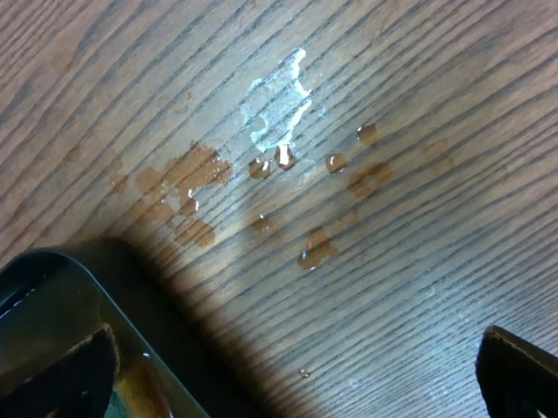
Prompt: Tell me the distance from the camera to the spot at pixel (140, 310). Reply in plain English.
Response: The spot at pixel (140, 310) lies at roughly 0.174 m from the camera.

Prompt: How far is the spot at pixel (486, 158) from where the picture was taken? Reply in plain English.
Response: The camera is separated from the spot at pixel (486, 158) by 0.167 m.

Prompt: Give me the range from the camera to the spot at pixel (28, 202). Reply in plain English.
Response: The picture puts the spot at pixel (28, 202) at a depth of 0.207 m.

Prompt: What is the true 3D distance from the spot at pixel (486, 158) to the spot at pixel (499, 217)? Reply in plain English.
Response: Going straight from the spot at pixel (486, 158) to the spot at pixel (499, 217) covers 0.029 m.

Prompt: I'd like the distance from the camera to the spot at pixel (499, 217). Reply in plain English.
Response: The spot at pixel (499, 217) appears at a camera distance of 0.171 m.

